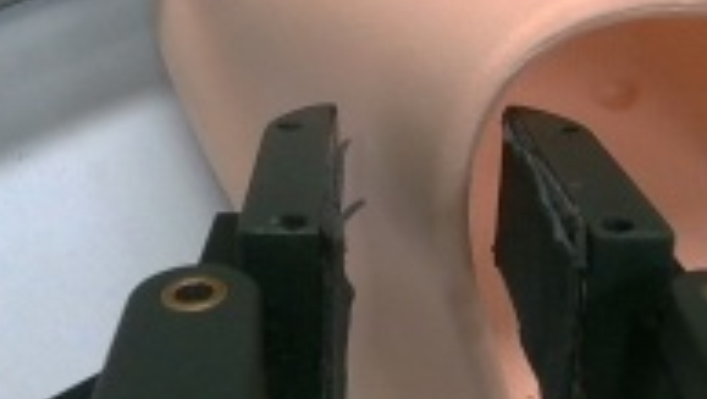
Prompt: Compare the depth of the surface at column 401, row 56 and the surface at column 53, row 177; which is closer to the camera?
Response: The surface at column 401, row 56

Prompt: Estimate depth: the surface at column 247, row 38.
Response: Approximately 14.0 centimetres

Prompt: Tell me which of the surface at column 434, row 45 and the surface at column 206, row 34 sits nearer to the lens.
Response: The surface at column 434, row 45

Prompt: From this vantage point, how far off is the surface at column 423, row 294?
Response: Approximately 9.7 centimetres

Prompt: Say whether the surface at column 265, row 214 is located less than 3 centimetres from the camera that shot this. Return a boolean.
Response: False

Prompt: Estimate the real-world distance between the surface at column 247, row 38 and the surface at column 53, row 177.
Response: Approximately 5.8 centimetres

